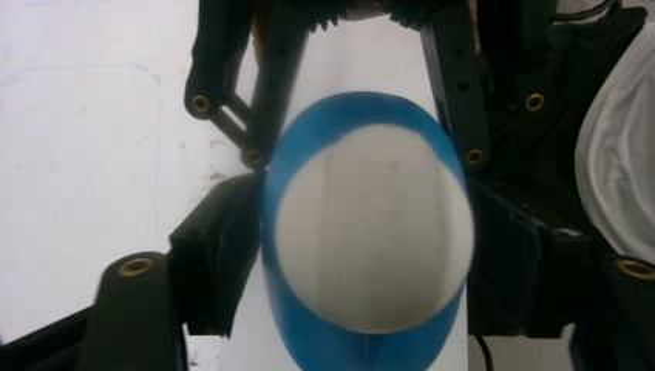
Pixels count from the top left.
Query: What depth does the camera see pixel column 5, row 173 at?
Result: 13.6 inches
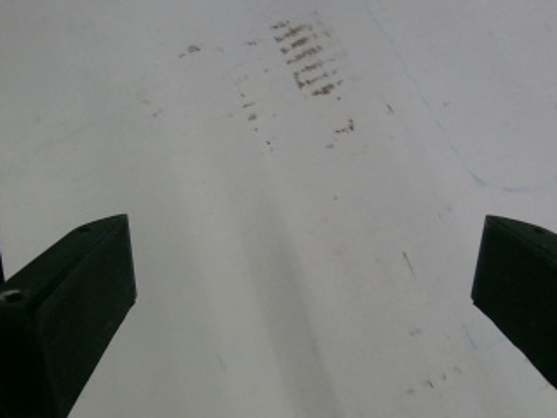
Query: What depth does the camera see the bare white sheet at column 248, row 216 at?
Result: 9.5 inches
